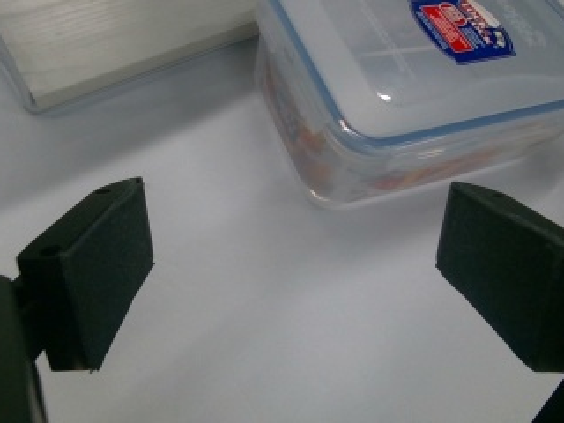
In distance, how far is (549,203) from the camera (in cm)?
26.3

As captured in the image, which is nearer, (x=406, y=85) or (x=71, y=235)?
(x=71, y=235)

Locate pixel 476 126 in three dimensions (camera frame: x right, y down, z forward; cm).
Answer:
(9.1, -4.0, 18.1)

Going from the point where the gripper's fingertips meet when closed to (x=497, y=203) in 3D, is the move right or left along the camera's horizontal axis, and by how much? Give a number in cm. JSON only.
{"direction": "right", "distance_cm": 5.0}

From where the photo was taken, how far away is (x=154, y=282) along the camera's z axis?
0.180 metres

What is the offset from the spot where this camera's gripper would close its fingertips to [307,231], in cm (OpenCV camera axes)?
(1.3, 1.6, 10.4)

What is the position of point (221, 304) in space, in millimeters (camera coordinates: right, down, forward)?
(-29, 44, 182)

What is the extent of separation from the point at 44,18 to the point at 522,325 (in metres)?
0.279

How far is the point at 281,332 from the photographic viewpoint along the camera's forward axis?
18.3 centimetres

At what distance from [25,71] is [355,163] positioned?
7.31 inches

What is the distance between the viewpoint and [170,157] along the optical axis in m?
0.214

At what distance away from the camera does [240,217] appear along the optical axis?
20.6 centimetres

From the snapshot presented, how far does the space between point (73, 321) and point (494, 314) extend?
92 mm

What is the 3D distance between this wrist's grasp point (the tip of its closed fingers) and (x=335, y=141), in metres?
0.061

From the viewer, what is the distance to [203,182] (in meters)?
0.211

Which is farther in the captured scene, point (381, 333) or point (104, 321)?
point (381, 333)

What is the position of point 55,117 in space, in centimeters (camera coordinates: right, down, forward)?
(-12.7, -5.3, 20.9)

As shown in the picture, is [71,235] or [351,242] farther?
[351,242]

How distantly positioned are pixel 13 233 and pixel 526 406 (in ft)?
0.864

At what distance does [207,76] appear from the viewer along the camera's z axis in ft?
0.816

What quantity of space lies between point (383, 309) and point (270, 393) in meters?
0.072

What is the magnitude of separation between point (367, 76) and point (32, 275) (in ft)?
0.511

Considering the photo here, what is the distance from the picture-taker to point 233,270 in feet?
0.629

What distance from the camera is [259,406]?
165 mm

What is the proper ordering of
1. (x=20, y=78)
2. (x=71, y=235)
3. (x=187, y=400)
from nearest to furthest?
(x=71, y=235) < (x=187, y=400) < (x=20, y=78)

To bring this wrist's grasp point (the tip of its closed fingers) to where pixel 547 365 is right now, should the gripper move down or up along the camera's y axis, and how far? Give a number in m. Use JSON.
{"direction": "down", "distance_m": 0.037}

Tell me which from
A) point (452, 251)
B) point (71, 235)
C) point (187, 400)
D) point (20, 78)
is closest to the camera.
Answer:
point (71, 235)
